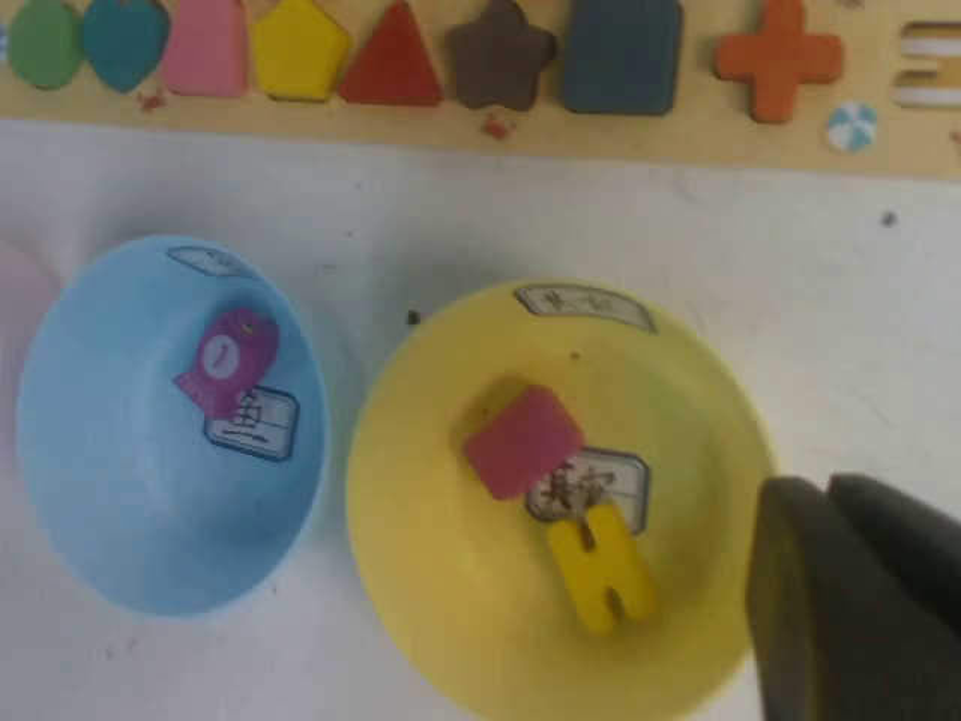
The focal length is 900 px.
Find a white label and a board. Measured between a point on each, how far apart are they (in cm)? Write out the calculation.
White label: at (559, 299), depth: about 25.3 cm
Board: at (709, 128), depth: about 27.2 cm
Gap across the image: about 7.0 cm
Depth gap = 27.2 - 25.3 = 1.9 cm
Straight-line distance = sqrt(gap across the image^2 + depth gap^2) = sqrt(7.0^2 + 1.9^2) = 7.3 cm
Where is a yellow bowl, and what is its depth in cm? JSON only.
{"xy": [458, 570], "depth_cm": 28.9}
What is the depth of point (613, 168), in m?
0.28
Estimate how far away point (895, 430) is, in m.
0.25
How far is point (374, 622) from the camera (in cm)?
31.0
